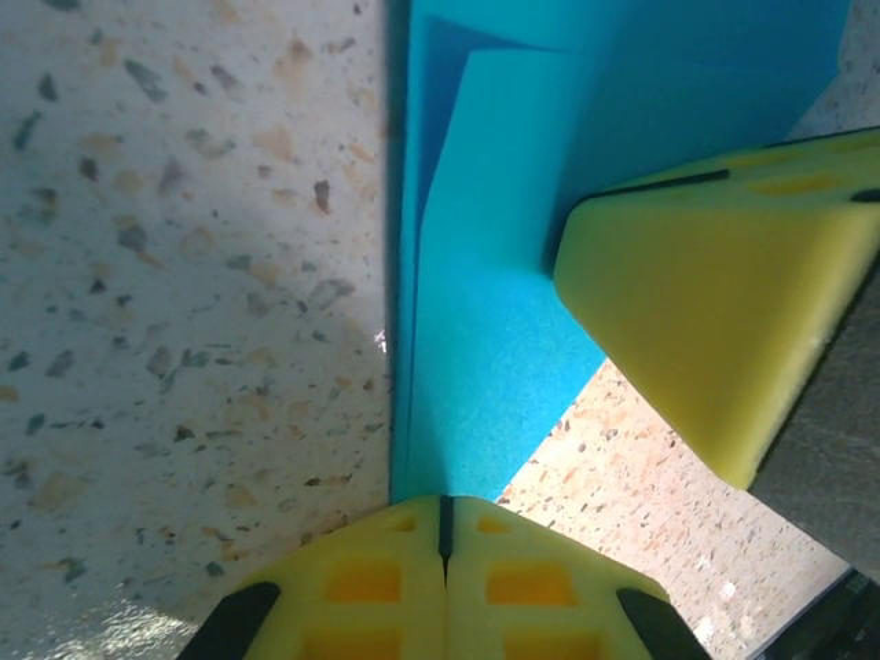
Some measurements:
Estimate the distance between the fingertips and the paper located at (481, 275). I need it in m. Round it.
~0.04 meters
